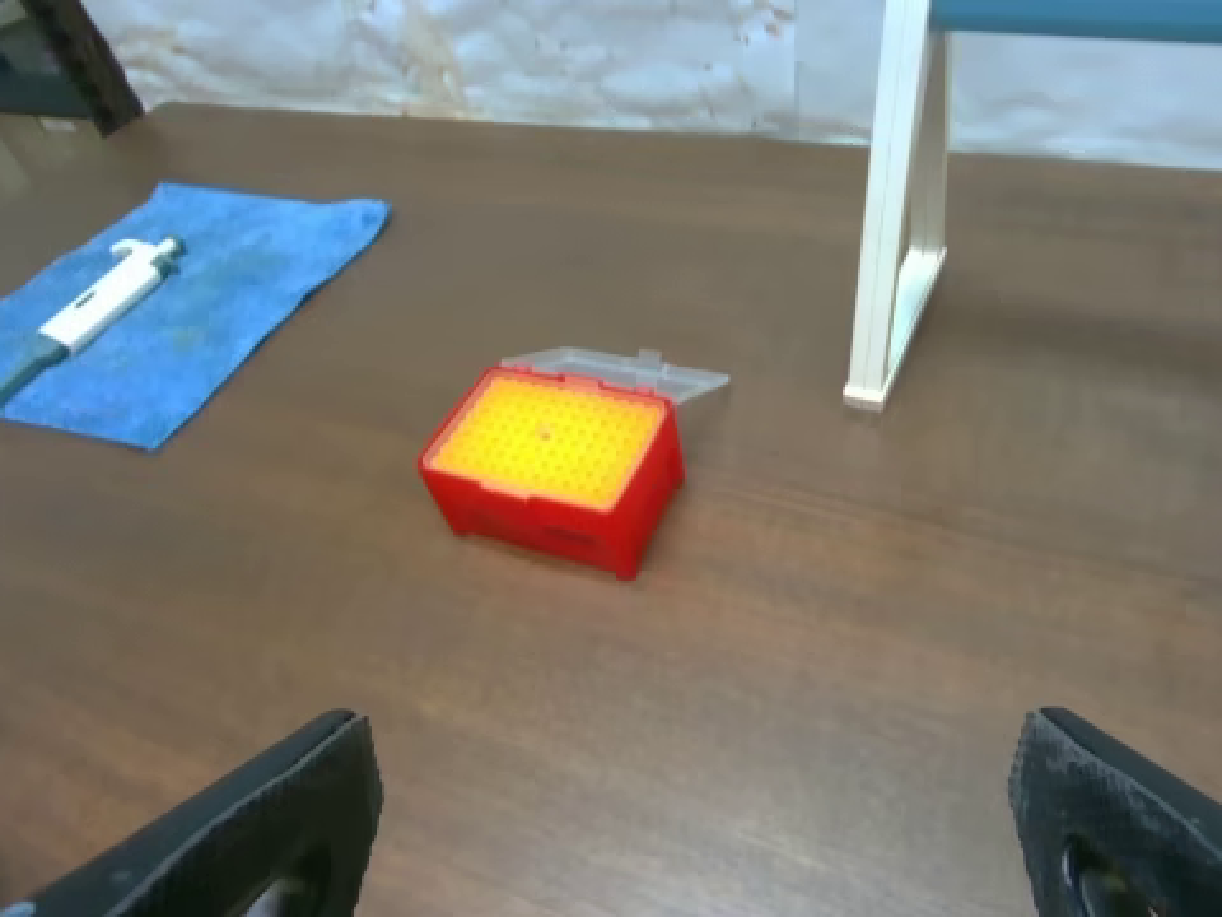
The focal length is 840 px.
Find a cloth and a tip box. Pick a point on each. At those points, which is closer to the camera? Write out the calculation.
Cloth: at (217, 322), depth ≈ 67.0 cm
Tip box: at (551, 469), depth ≈ 43.8 cm
Comparison: 43.8 < 67.0
Answer: tip box
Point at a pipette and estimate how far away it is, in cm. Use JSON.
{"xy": [103, 291], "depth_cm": 70.0}
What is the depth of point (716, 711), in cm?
39.9
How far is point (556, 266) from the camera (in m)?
0.669
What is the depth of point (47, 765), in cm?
42.4
